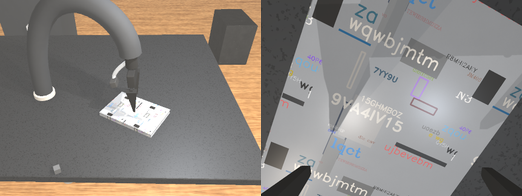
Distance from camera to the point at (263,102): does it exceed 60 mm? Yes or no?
Yes.

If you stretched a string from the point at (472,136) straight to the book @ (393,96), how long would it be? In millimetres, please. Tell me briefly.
Around 69 mm.

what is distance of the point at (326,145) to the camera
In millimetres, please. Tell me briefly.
Approximately 136 mm.

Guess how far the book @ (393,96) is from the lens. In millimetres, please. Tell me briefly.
125 mm, roughly.

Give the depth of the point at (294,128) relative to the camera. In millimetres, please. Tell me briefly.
Around 131 mm.

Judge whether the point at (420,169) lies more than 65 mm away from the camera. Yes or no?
Yes.

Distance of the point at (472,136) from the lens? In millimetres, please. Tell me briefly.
That's 134 mm.

